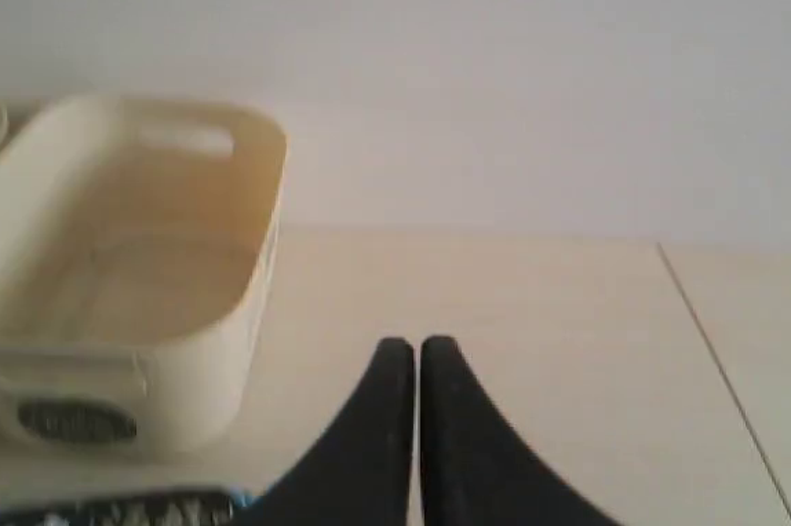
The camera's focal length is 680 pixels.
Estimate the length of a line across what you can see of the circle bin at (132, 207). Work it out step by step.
True size ≈ 25.5 cm
Opposite edges: (108, 448), (143, 99)
Size in the image = √((143 - 108)² + (448 - 99)²) = 351 px
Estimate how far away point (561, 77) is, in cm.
53.8
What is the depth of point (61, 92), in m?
0.524
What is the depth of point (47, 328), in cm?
50.8
